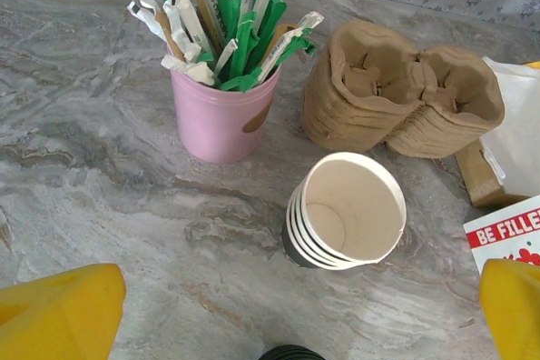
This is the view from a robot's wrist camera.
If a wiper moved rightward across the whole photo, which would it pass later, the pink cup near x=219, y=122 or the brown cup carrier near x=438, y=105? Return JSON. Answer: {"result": "the brown cup carrier"}
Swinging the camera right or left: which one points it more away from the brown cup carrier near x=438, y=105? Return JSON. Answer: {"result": "left"}
